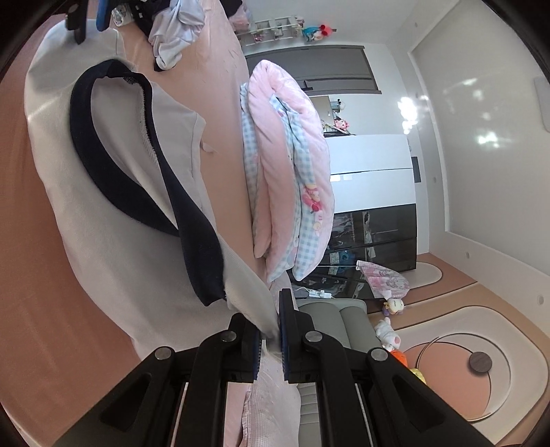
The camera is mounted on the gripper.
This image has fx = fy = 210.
- In terms of depth, which comes first from the camera: pixel 410,133 or pixel 325,170?
= pixel 325,170
- Tell me the distance between the camera and pixel 376,253. I need it in meters.
= 2.15
- Pixel 359,122 or pixel 219,407: which one is farther away from the camera?
= pixel 359,122
- What's the distance to pixel 418,213 from the camera position? I need it in meters.
= 2.33
- Roughly how far is pixel 297,209 from pixel 359,122 in the actual scene? I need it in meters.
= 2.02
- distance camera pixel 297,209
I need it in meters.
= 0.80
